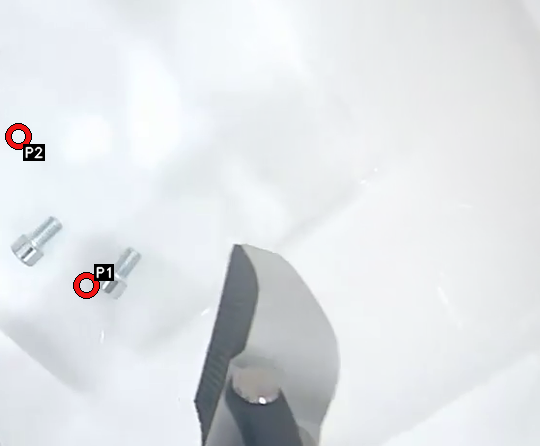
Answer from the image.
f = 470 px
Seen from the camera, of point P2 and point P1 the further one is point P1.
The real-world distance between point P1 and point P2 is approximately 7.4 centimeters.
